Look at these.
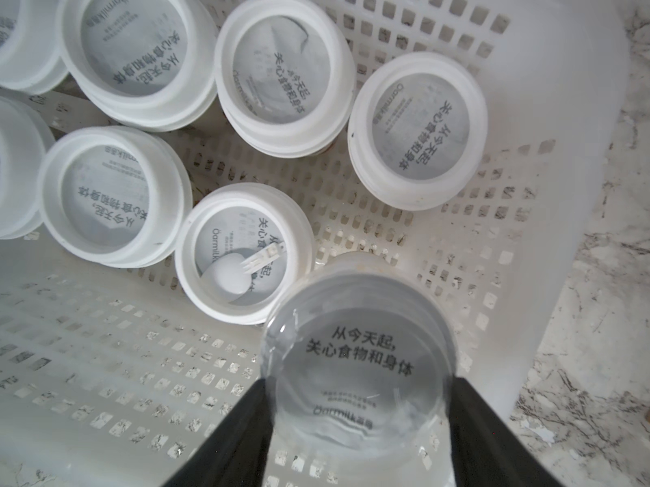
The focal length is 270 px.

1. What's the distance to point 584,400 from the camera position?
206 mm.
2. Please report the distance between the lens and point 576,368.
205 mm.
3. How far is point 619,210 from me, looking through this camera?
193 mm.
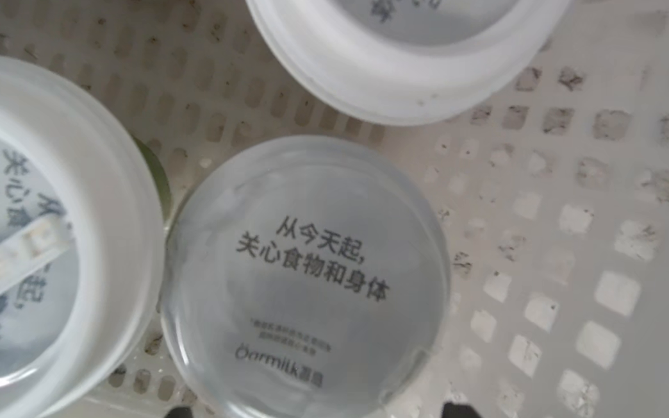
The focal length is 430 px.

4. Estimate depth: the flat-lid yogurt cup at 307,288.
106 mm.
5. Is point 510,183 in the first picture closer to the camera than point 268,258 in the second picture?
No.
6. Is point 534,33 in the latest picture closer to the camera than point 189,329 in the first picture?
Yes.
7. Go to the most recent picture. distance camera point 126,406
166 mm.
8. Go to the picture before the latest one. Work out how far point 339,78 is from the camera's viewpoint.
126 mm.
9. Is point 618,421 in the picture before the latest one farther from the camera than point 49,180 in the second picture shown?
Yes.
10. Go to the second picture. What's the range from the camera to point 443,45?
72 mm.
